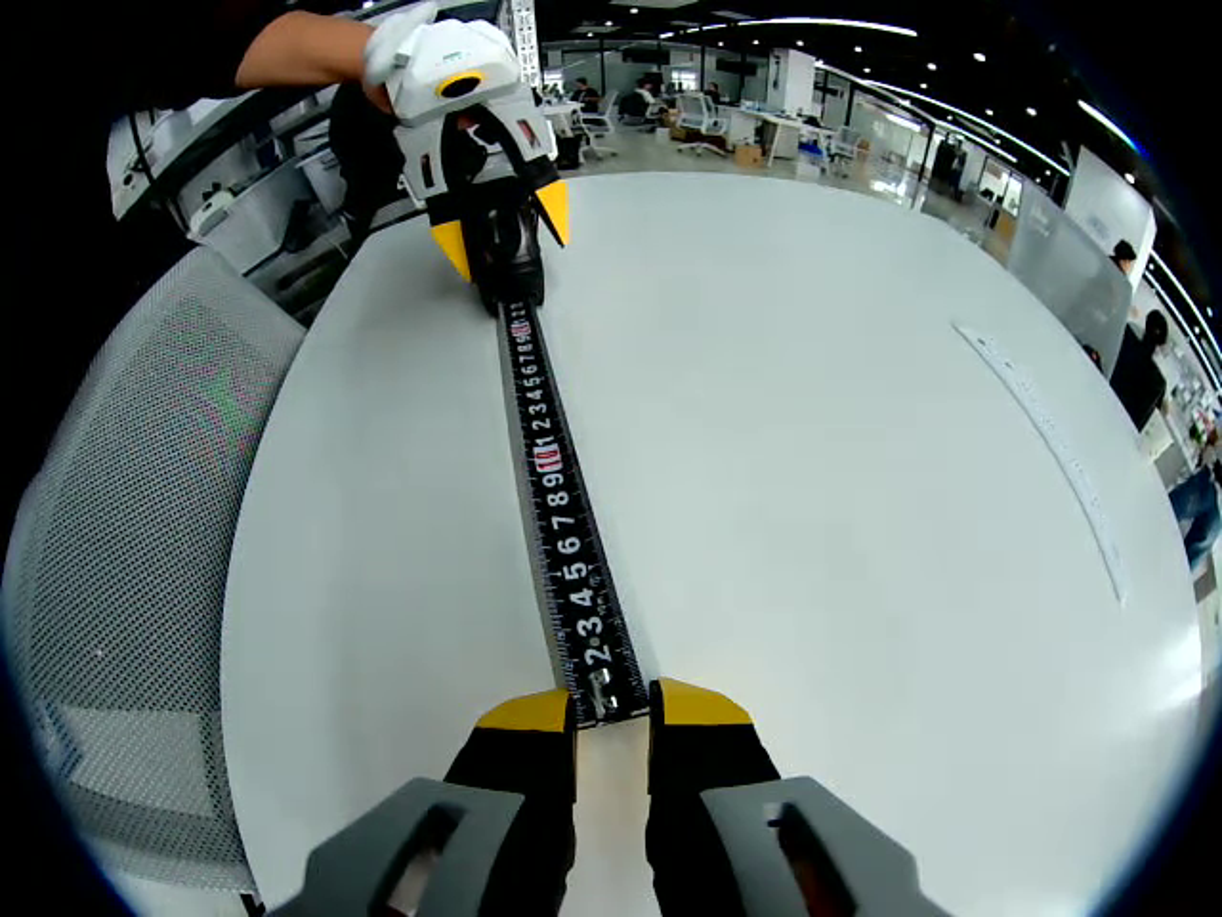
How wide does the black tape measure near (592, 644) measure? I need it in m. roughly 0.026 m
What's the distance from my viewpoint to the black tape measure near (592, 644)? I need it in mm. roughly 117 mm
